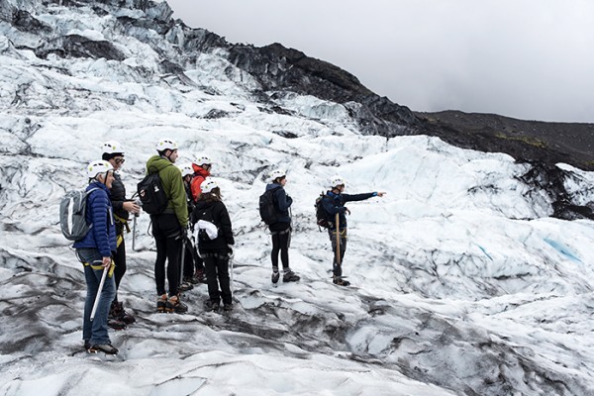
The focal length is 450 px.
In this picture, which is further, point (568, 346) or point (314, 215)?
point (314, 215)

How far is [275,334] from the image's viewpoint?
18.9 feet

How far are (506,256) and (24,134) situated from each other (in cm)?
1957

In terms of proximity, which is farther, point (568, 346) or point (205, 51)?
point (205, 51)

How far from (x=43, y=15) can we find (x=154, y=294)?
5189cm

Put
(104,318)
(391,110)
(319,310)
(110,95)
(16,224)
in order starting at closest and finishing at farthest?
(104,318)
(319,310)
(16,224)
(110,95)
(391,110)

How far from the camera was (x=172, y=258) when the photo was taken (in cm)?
555

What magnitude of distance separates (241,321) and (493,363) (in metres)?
3.20

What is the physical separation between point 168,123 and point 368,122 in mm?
23089

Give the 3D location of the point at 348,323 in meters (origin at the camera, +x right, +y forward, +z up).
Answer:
(0.74, 6.45, -1.79)

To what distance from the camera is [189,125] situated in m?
26.0

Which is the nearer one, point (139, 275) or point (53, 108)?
point (139, 275)

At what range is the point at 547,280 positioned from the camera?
12594mm

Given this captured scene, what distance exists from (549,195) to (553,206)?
2.19 ft

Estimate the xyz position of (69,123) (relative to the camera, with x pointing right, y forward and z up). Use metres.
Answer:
(-10.86, 21.53, 3.57)

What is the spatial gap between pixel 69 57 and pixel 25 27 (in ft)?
30.8

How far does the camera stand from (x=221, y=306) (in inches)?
245

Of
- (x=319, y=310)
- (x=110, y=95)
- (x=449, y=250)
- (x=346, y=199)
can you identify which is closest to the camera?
(x=319, y=310)

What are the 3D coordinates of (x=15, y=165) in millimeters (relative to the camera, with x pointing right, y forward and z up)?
(-10277, 16438, 1174)

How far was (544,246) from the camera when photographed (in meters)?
14.9

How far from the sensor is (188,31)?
59.1m

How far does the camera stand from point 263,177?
2091cm

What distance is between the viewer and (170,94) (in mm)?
34000
